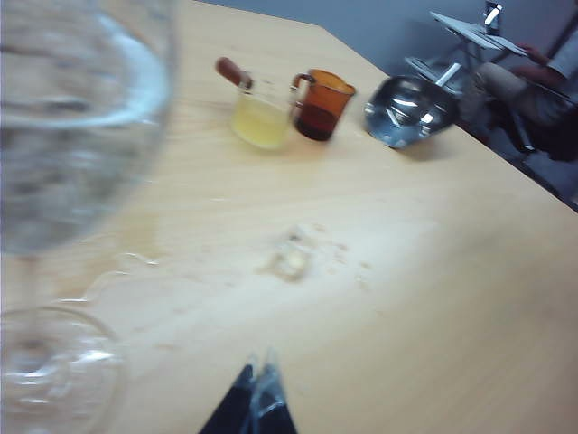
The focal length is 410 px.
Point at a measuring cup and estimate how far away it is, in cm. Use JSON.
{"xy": [330, 94], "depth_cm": 44.3}
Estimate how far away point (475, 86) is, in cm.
280.6
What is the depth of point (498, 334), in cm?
32.8
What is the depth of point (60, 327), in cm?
20.8
